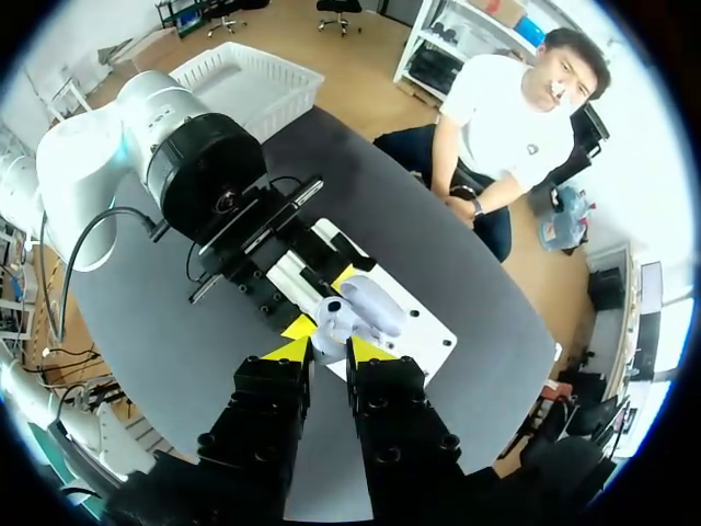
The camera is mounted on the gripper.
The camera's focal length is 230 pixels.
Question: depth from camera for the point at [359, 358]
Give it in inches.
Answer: It's about 3.6 inches away.

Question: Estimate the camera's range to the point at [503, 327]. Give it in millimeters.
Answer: Its depth is about 353 millimeters.

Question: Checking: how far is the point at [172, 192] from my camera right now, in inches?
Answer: It's 3.3 inches away.

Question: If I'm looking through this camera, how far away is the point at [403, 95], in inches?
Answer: 57.3 inches or so.

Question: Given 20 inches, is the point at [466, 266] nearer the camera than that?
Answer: Yes

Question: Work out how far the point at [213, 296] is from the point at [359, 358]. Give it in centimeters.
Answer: approx 28.6 centimeters

